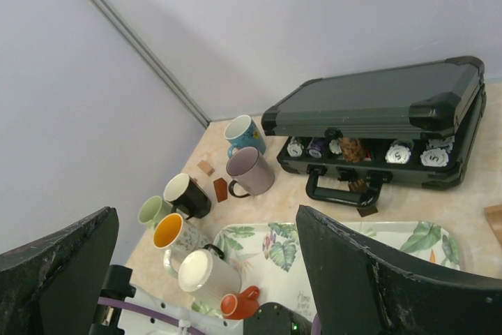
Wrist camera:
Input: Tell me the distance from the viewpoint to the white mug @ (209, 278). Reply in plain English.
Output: Somewhere near 53.7 cm.
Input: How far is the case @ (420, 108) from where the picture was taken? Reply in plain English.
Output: 41.2 cm.
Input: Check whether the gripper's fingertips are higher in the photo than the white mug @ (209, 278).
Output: Yes.
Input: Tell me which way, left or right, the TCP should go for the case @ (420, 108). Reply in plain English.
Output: My answer: right.
